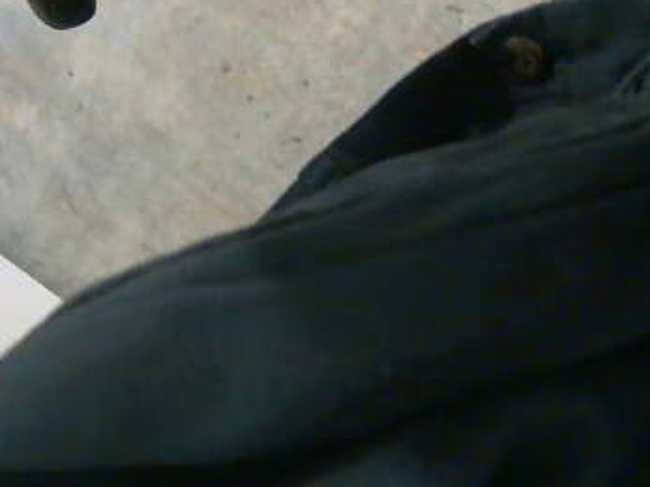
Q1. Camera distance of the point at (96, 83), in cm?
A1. Around 46.3 centimetres

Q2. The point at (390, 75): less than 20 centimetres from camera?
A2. No

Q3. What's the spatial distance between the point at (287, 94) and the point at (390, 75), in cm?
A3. Around 6.6 centimetres

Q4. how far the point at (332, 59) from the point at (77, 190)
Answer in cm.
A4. Around 18.0 centimetres

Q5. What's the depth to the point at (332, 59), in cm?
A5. Around 45.5 centimetres

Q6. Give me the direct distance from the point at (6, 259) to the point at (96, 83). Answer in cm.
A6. Around 12.4 centimetres

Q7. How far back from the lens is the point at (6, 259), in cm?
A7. Around 46.8 centimetres

